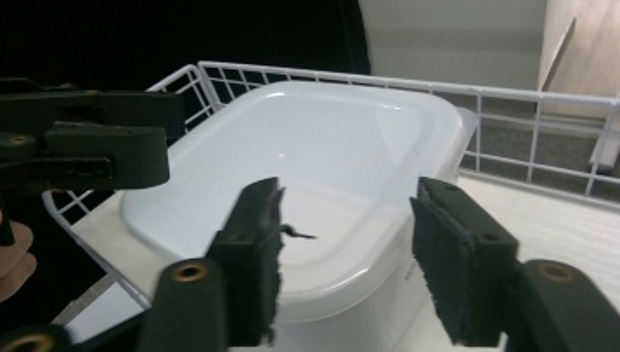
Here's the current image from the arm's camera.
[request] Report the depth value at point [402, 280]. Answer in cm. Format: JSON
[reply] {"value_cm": 12.9}
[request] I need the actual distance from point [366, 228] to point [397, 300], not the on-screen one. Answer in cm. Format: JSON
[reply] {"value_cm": 3.5}
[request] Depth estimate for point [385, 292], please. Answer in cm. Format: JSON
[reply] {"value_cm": 12.1}
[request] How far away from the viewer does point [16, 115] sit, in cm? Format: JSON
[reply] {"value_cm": 17.3}
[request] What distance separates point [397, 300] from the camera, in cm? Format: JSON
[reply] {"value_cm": 13.1}
